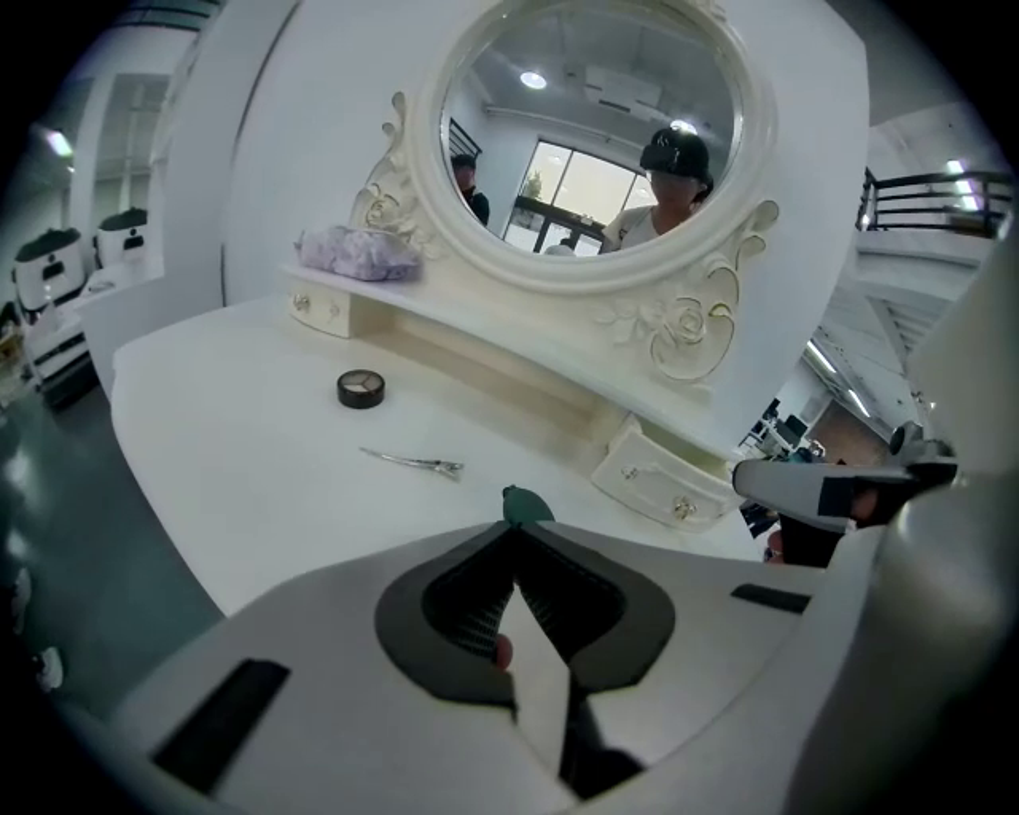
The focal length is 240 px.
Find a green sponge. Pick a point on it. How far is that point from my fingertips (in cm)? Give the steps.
Where the fingertips would meet: at (528, 517), depth ≈ 11.0 cm
Green sponge: at (526, 508), depth ≈ 12.1 cm
Ahead = object depth - fingertip depth = 12.1 - 11.0 = 1.1 cm
Right of the fingertips ≈ 0.0 cm
Down from the fingertips ≈ 0.0 cm
Straight-line distance = √(ahead² + right² + down²) = √(1.1² + 0.0² + 0.0²) = 1.1 cm
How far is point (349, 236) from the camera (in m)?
0.24
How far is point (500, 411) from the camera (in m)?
0.30
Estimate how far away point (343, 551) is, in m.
0.12
